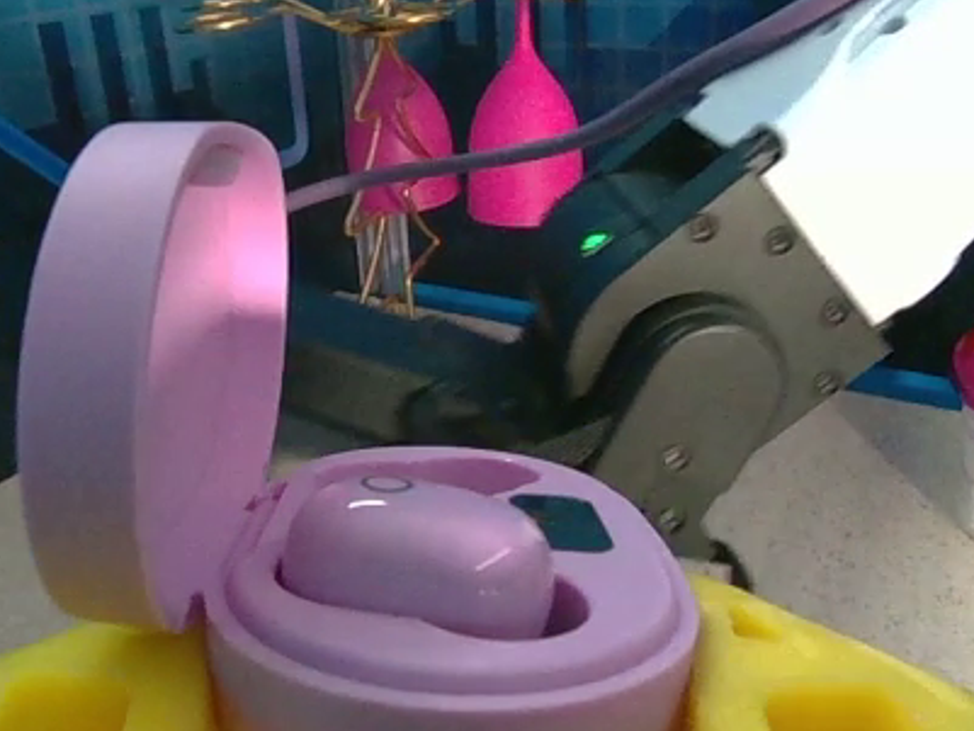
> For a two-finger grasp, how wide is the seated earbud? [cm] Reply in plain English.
Somewhere near 1.1 centimetres.
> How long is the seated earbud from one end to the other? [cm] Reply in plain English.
2.2 centimetres, roughly.
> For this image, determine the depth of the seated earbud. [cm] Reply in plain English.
Roughly 7.5 centimetres from the viewpoint.
